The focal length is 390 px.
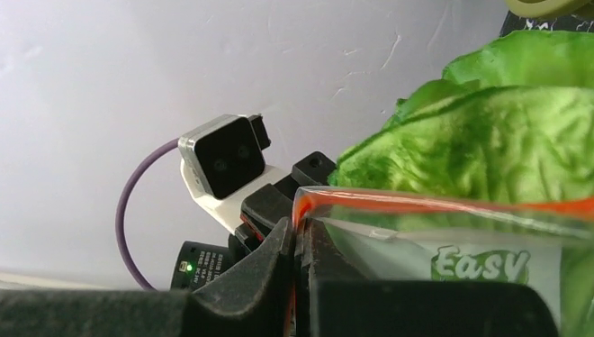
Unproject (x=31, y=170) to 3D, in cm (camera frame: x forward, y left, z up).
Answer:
(67.0, 44.2, -0.4)

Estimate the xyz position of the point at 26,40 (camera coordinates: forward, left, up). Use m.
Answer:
(0.597, 0.397, 0.188)

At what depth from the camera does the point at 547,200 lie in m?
0.109

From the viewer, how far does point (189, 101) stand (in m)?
0.631

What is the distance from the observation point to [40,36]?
23.41 inches

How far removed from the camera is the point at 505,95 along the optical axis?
113mm

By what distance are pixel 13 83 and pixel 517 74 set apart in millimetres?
713

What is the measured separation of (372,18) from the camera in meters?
0.595

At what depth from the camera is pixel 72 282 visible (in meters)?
0.748

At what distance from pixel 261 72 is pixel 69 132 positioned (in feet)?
1.068

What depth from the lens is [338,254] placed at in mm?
103

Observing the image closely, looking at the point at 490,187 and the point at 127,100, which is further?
the point at 127,100

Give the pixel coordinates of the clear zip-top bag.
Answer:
(369, 240)

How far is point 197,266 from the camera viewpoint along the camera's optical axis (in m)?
0.282

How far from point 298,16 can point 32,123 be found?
453mm

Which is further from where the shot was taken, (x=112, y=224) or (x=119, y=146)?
(x=112, y=224)

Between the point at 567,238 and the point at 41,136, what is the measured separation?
28.88 inches

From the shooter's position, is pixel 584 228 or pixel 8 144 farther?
pixel 8 144
